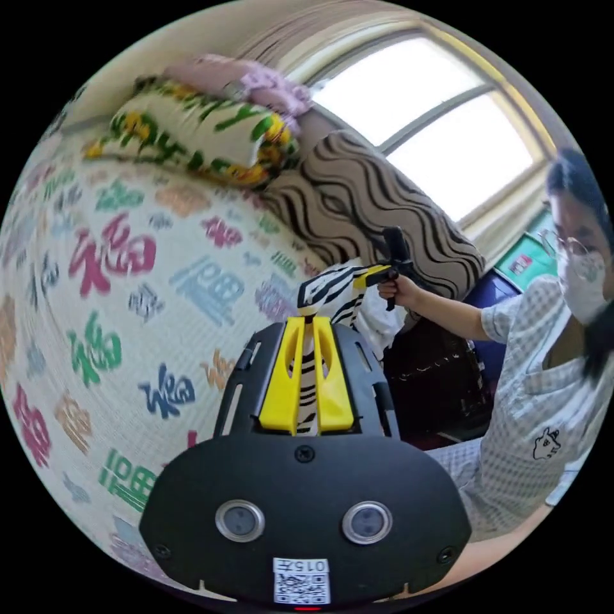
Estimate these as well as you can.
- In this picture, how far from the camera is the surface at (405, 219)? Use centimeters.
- Approx. 60.7 cm
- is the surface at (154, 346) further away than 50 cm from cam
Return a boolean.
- False
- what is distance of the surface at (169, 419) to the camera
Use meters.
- Approx. 0.173 m
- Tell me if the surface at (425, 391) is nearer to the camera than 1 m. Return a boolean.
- True
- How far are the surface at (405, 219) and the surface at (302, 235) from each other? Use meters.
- Approx. 0.431 m
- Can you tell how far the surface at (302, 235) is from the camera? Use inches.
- Approx. 27.9 in
